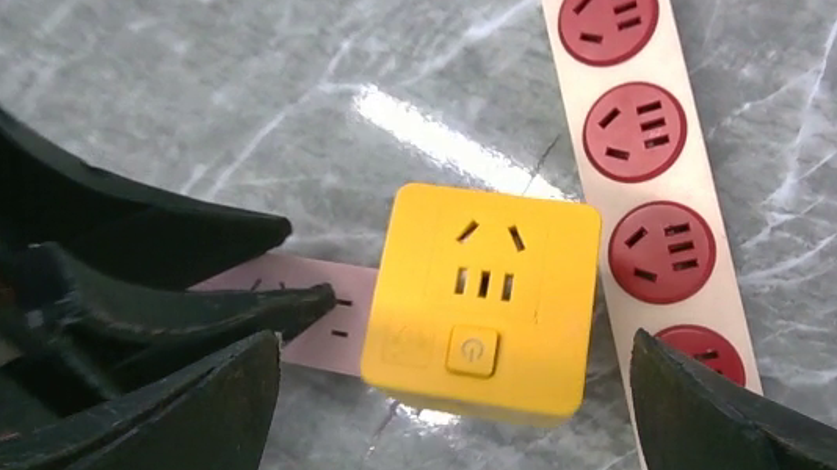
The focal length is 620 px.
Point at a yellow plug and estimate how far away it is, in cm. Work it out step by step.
Pixel: (485, 303)
Edge pixels: (375, 288), (591, 318)
Apparent span = √((591 - 375)² + (318 - 288)²) = 218 px
Actual span ≈ 5.9 cm
Depth = focal length × actual span / apparent span = 620 × 5.9 / 218 = 16.8 cm
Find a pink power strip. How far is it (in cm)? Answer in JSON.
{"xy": [328, 339], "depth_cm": 25.3}
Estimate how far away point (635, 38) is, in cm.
22.4
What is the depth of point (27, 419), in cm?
15.0
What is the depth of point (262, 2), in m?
0.301
